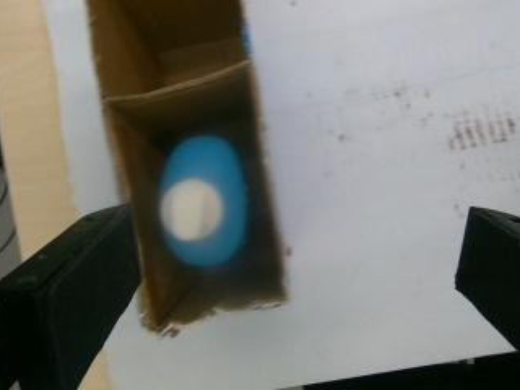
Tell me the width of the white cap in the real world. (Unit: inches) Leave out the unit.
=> 1.3
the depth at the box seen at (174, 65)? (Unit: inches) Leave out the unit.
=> 14.9
